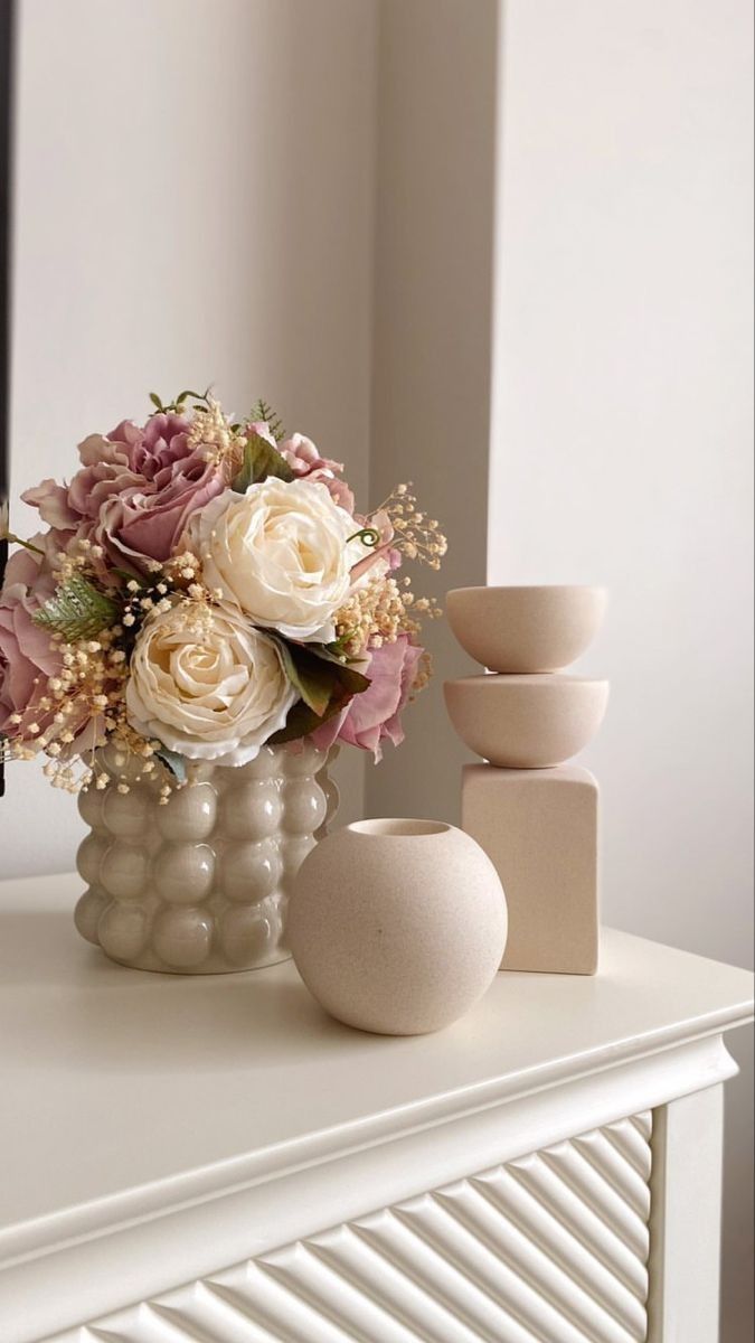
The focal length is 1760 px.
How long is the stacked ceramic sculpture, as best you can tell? 235 millimetres
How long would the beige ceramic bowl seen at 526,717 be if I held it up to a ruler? 94 millimetres
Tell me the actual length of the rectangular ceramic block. 129 millimetres
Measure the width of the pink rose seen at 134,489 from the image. 104 millimetres
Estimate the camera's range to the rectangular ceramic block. 1078 millimetres
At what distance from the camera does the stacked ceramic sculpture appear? 1094 millimetres
